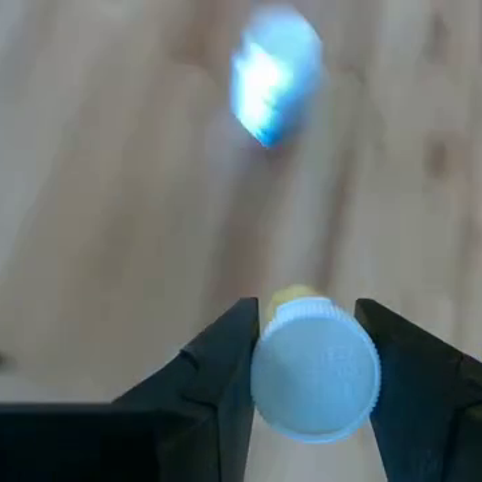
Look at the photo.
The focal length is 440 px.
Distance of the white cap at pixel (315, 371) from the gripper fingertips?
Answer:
3.0 centimetres.
